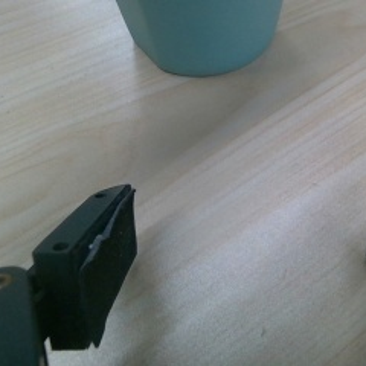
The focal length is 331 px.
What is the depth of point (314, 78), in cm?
14.7
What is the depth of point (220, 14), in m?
0.121
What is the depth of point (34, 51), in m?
0.162
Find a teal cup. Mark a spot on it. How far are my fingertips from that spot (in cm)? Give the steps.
Where the fingertips would meet: pixel (249, 202), depth ≈ 11.2 cm
Teal cup: pixel (201, 35), depth ≈ 12.9 cm
Forward = object depth − fingertip depth = 12.9 − 11.2 = 1.7 cm
Right of the fingertips ≈ -1.7 cm
Down from the fingertips ≈ -6.4 cm
Total distance = √(forward² + right² + down²) = √(1.7² + (-1.7)² + (-6.4)²) = 6.8 cm
